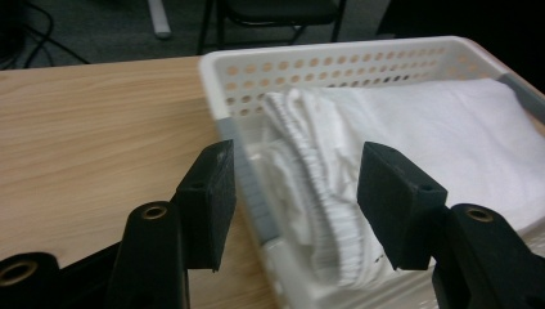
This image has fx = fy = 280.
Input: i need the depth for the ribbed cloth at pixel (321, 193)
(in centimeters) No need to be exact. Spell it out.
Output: seventeen centimetres
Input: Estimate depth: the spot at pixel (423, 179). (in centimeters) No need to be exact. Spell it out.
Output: eight centimetres
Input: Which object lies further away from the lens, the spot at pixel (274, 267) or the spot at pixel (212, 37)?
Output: the spot at pixel (212, 37)
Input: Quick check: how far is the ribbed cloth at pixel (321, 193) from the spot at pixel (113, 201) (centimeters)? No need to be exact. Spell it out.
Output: sixteen centimetres
